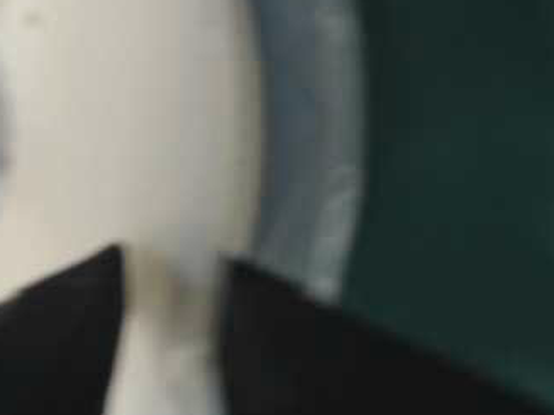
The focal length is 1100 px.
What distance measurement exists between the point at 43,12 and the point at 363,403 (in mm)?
115

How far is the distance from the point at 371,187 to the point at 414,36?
2.3 centimetres

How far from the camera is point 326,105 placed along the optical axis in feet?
0.538

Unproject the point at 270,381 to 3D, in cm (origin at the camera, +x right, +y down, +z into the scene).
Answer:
(-0.1, 1.8, 11.1)

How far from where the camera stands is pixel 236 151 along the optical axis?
0.171m

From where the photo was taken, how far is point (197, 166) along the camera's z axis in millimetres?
175

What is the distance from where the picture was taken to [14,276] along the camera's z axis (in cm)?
19.7

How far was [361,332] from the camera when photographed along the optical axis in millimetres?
111

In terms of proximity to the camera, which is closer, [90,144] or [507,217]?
[507,217]

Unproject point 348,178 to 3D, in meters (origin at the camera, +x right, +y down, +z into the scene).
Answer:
(0.010, -0.004, 0.166)

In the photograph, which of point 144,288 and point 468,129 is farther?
point 144,288

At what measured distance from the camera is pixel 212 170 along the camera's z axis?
0.570 feet

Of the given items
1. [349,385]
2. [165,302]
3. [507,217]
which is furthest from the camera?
[165,302]

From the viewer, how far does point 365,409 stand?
0.090 m

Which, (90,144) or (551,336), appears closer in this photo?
(551,336)

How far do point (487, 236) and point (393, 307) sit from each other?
1.8cm

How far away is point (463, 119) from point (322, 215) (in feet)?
0.082

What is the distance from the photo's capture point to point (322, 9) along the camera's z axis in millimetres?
162

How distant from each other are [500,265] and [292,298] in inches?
1.89

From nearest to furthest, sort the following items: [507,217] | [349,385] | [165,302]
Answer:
[349,385] < [507,217] < [165,302]

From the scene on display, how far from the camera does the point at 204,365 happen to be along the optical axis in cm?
18.0

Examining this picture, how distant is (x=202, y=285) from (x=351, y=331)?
0.070 meters

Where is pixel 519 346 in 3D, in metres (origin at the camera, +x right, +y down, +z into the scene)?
(0.035, 0.020, 0.163)
